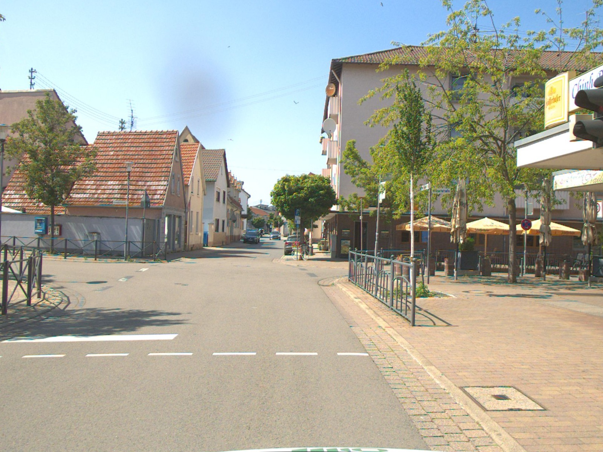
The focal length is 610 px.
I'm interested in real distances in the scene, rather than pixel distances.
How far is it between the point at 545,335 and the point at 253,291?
8.70 metres

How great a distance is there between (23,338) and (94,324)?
1.40 m

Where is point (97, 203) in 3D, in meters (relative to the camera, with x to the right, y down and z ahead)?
(-12.53, -1.34, 37.52)

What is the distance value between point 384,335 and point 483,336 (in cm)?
139

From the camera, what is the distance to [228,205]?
65.7 meters

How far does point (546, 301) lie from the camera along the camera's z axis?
42.0 feet

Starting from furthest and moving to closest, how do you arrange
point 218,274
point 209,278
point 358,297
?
point 218,274 > point 209,278 > point 358,297

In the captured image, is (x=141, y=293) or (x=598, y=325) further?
(x=141, y=293)

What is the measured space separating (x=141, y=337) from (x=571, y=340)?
19.5ft

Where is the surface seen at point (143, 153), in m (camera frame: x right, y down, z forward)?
(-10.23, -4.50, 39.42)

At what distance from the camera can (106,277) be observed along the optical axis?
67.7 ft

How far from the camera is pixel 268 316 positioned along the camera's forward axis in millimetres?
10976

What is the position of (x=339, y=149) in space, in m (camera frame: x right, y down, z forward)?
(2.51, -4.81, 40.15)

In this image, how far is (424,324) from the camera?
32.0ft

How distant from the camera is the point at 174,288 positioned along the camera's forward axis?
55.7 ft

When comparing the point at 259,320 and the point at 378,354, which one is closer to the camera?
the point at 378,354

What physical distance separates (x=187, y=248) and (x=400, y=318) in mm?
34661

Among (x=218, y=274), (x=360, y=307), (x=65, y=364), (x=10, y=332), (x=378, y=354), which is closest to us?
(x=65, y=364)

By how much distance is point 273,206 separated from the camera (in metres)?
38.2

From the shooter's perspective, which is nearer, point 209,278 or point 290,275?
point 209,278

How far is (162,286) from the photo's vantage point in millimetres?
17588

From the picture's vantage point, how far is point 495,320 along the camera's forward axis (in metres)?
10.1

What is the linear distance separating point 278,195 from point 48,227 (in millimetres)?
13295
